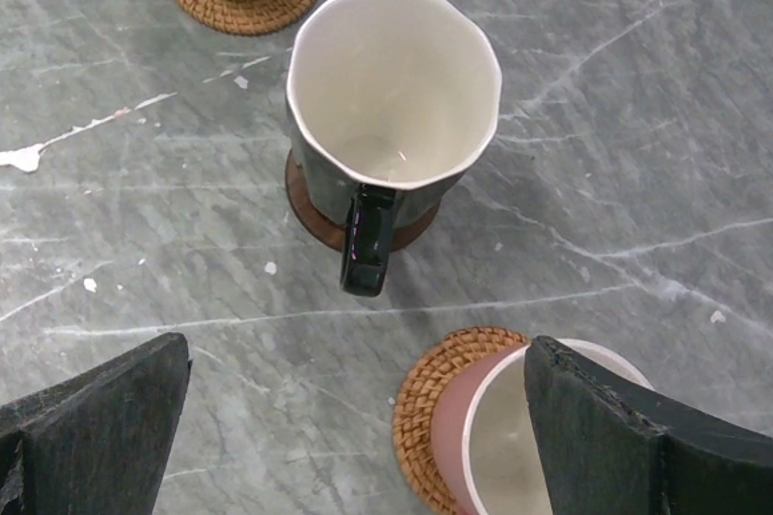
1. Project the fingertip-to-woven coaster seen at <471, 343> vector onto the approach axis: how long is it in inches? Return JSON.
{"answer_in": 3.9}
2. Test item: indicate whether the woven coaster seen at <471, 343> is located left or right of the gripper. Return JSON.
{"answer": "right"}
